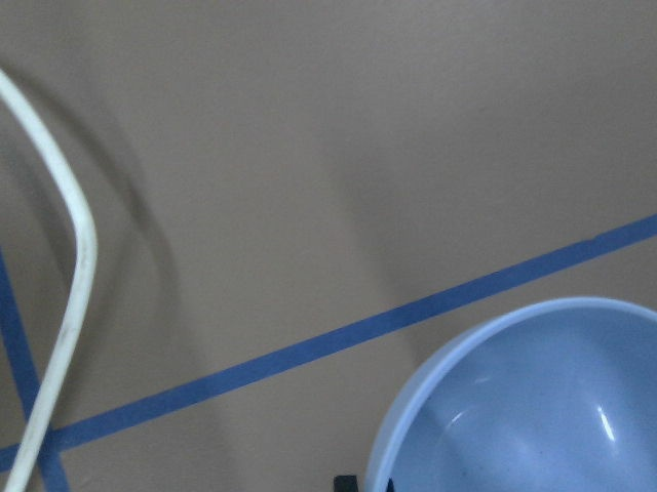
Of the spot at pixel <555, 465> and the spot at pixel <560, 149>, the spot at pixel <560, 149> is lower.
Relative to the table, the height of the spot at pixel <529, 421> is 3.8cm.
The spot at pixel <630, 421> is 4.5cm above the table.
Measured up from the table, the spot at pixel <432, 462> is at 3.7cm.
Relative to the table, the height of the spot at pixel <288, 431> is 0.0cm.
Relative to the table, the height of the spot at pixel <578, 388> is 4.2cm.
